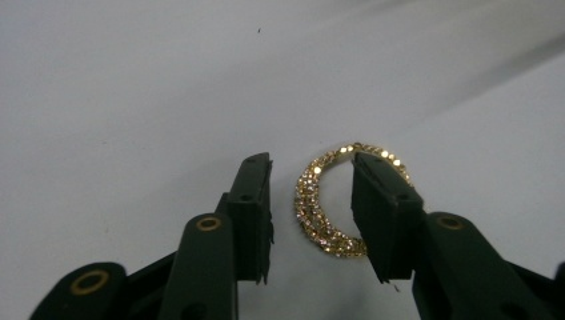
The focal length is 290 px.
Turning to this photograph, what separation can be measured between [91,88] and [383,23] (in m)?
0.160

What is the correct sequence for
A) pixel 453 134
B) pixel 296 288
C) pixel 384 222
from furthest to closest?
1. pixel 453 134
2. pixel 296 288
3. pixel 384 222

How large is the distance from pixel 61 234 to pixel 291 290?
0.096 meters

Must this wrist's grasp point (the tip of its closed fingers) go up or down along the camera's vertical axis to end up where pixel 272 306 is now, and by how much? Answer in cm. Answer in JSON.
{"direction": "down", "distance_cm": 4.6}

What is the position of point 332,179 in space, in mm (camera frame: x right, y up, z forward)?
(21, -8, 125)

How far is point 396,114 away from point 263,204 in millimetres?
92

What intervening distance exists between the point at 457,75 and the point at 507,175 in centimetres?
5.5

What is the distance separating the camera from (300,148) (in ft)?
0.432

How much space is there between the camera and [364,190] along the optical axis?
0.087m

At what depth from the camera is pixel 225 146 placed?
0.133 metres

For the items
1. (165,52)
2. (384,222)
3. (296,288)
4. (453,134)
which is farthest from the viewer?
(165,52)

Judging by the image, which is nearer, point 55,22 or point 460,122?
point 460,122

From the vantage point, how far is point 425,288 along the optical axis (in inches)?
2.52

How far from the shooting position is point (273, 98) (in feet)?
0.468

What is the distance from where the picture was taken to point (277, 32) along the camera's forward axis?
16.0 cm

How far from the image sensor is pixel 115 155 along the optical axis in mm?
132

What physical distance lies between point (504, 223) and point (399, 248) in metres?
0.077

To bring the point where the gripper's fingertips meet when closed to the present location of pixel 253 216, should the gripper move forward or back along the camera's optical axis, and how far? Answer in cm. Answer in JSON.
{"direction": "back", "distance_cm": 4.1}

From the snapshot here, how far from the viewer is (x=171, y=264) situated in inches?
2.65

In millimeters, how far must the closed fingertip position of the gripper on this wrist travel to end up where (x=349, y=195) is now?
22

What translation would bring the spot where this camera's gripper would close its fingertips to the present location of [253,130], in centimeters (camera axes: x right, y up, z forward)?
(-2.3, 2.2, 2.2)

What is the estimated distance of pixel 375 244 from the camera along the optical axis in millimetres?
80

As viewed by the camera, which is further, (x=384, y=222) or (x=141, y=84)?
(x=141, y=84)

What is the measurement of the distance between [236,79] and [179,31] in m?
0.049

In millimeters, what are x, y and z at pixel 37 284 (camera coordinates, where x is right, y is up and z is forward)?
(-94, -48, 111)

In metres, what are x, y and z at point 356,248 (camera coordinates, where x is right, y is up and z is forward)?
(0.029, -0.034, 0.112)
